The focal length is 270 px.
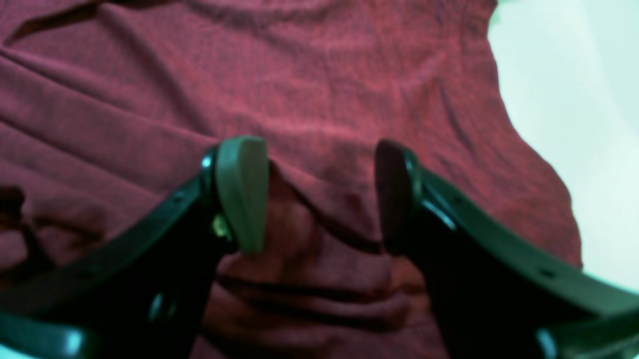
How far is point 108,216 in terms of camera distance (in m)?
0.112

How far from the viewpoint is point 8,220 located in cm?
11.0

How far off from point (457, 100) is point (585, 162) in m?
0.075

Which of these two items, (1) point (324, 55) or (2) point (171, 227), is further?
(1) point (324, 55)

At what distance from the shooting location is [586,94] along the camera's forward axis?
163 millimetres

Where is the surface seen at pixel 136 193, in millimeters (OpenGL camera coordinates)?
(-79, -6, -117)

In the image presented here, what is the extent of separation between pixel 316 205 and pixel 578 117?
163mm

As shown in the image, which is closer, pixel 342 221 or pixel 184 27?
pixel 342 221

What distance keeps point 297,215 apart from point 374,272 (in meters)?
0.039

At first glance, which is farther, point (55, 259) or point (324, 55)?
point (324, 55)

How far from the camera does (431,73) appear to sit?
160 millimetres

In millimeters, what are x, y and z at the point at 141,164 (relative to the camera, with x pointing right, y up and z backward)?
(-79, 7, -120)

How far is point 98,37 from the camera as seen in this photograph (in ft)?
0.505

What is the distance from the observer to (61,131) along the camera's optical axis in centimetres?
12.4

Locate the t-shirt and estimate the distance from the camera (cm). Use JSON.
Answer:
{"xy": [300, 90], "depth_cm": 13.6}

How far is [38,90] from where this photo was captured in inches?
5.10

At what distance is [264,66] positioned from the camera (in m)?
0.145
